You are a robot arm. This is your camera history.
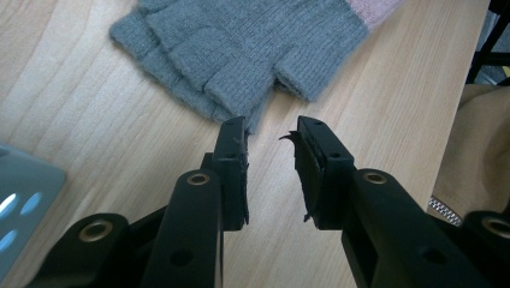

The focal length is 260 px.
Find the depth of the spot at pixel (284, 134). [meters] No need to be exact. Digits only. 0.16
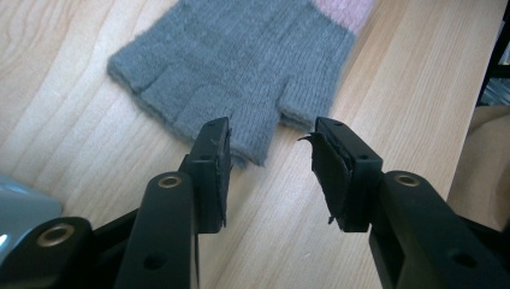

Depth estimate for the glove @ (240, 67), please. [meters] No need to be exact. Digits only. 0.16
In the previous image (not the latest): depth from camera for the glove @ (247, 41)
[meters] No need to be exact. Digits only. 0.15
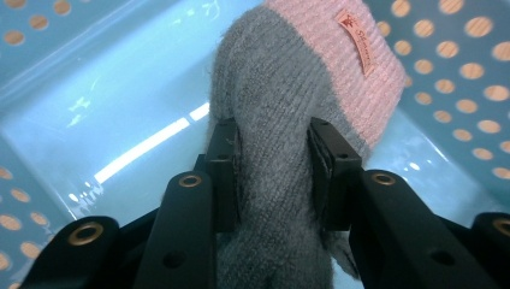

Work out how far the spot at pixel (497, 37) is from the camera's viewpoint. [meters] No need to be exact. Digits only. 0.11
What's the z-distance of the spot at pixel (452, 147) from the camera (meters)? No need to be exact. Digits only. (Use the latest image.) 0.16
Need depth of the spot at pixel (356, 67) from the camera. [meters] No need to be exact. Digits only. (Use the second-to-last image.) 0.18
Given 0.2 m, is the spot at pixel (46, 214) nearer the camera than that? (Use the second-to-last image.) Yes
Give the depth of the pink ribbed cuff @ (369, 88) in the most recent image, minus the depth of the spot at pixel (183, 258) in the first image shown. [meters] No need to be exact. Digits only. 0.09
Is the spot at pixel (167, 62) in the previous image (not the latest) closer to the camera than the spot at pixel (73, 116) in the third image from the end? No
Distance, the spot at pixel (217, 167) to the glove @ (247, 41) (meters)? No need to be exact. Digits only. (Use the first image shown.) 0.10
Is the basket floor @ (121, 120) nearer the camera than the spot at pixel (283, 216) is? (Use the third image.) No
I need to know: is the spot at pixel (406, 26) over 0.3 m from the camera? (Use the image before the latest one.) No
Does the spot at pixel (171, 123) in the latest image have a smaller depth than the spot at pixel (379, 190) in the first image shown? No
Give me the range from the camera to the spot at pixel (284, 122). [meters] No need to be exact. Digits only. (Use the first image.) 0.16
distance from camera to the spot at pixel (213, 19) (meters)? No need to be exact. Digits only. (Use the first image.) 0.16
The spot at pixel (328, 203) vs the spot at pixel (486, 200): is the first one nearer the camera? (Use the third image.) Yes
